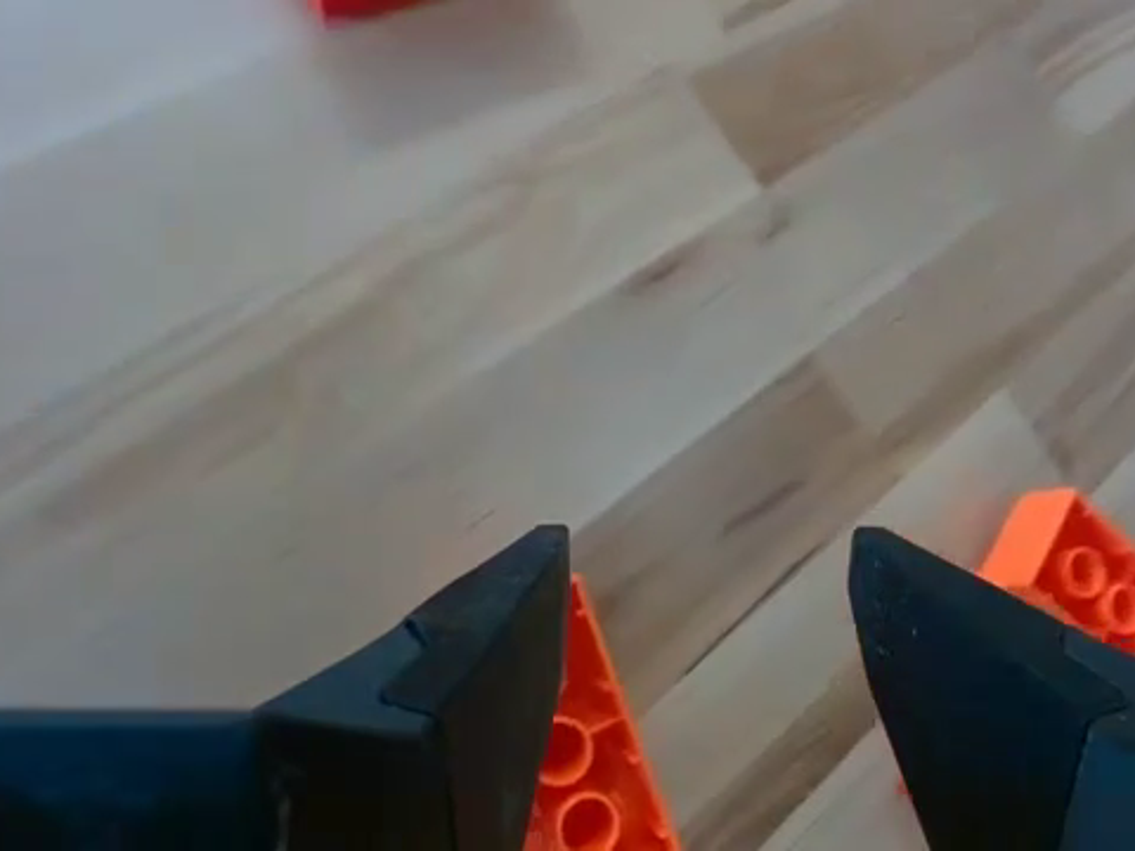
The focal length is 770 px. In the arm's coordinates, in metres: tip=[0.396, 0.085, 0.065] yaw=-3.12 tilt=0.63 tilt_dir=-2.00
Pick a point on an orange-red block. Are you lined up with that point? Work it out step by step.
Orange-red block: at (1065, 563)
Where the gripper would land if lowered vertically: (595, 578)
Gap right in the image: about 0.120 m
Gap up in the image: about 0.004 m
Image right, in the arm's axes = (cos(yaw), sin(yaw)) = (cos(-3.12), sin(-3.12)) = (-1.000, -0.022)
Image up, in the arm's axes = (-sin(yaw), cos(yaw)) = (0.022, -1.000)
Move = gap right * image right + gap up * image up = 0.120 * (-1.000, -0.022) + 0.004 * (0.022, -1.000) = (-0.120, -0.007) m
New position = tip + move = (0.396, 0.085) + (-0.120, -0.007) = (0.276, 0.078) m
Length of the move = sqrt((-0.120)^2 + (-0.007)^2) = 0.120 m
Lined up (within 0.02 m)? 0.120 >= 0.02, so no
